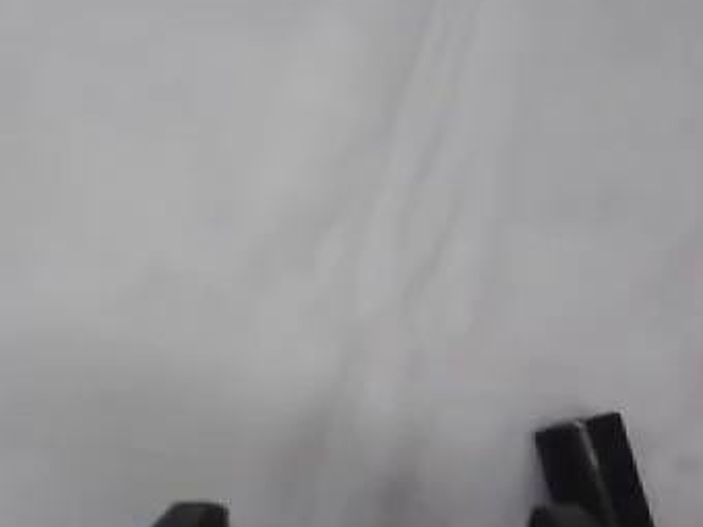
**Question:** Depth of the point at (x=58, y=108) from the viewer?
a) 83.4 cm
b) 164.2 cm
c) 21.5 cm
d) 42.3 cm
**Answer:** c

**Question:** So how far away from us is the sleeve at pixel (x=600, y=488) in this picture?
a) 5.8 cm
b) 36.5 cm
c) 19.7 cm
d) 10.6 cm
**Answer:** c

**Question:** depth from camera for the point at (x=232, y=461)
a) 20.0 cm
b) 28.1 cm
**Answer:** a

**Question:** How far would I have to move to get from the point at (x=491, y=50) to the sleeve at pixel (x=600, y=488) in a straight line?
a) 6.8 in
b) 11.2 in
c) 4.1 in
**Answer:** c

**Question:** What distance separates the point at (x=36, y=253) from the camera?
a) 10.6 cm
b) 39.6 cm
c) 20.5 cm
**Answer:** c

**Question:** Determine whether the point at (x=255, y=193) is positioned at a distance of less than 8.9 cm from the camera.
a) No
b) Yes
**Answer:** a

